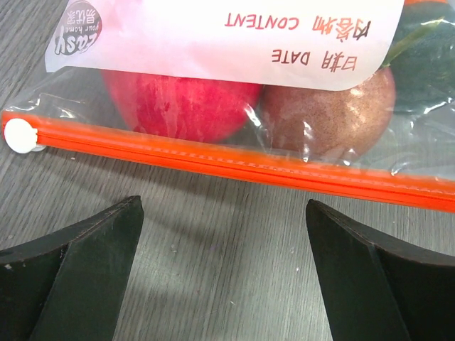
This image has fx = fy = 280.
Someone facing the camera is told to glance toward the red-orange zip strip. With 12 o'clock straight ahead, should they glance nearer 3 o'clock or 9 o'clock? 9 o'clock
Scanning the photo from top to bottom, which of the green fruit at pixel (424, 67) or the red-orange zip strip would you reach last? the red-orange zip strip
Cropping slivers off the image's lower edge, which object is lost sooner, the green fruit at pixel (424, 67) or the red-orange zip strip? the red-orange zip strip
Rotating the image by a half turn, which half holds the red-orange zip strip, left or right? left
Which side should I shove the green fruit at pixel (424, 67) from, right or left, so it slides out of the frame across the closer side edge? left
